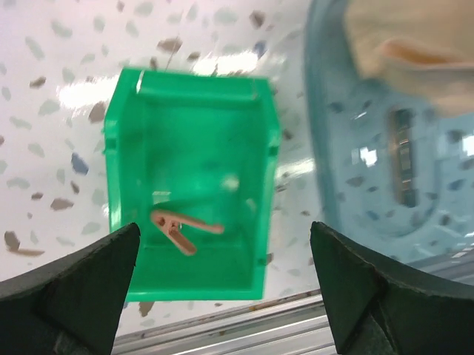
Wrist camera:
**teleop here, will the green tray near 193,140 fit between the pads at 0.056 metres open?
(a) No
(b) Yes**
(a)

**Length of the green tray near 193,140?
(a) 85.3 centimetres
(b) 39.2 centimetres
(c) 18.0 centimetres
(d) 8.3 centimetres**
(c)

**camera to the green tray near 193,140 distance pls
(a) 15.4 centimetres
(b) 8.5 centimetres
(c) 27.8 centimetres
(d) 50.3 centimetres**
(c)

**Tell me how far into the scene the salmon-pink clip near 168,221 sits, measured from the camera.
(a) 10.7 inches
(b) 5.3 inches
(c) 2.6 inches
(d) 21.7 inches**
(a)

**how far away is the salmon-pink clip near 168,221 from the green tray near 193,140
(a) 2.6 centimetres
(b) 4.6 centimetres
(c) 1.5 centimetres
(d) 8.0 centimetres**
(d)

